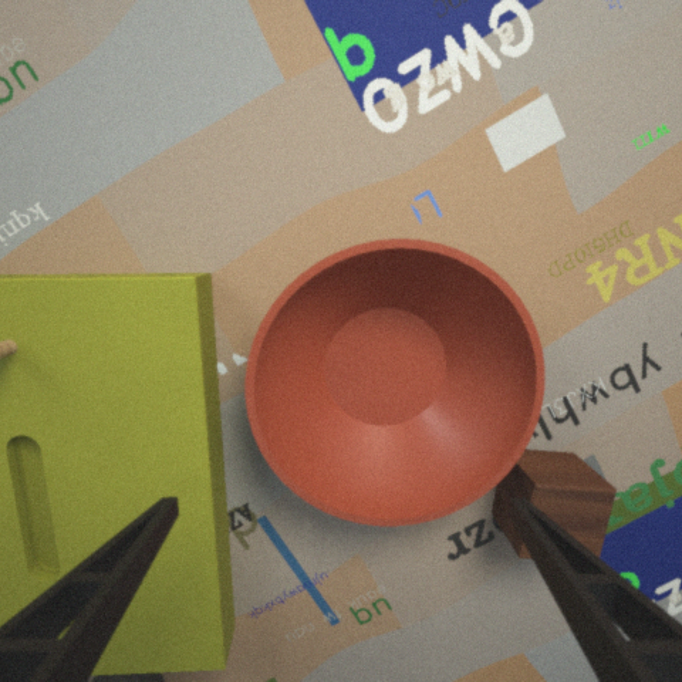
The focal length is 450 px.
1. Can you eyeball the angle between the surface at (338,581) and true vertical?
Around 90 deg
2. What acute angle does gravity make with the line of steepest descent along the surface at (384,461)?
Around 43 deg
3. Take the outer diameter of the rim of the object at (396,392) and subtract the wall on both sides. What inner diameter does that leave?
Around 4.2in
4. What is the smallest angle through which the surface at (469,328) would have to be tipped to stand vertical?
Around 43 deg
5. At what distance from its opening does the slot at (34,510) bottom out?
Around 0.3in
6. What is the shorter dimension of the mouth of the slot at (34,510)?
Around 0.5in
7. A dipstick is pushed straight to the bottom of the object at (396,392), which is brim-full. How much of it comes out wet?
Around 1.3in
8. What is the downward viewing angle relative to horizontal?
Around 77 deg
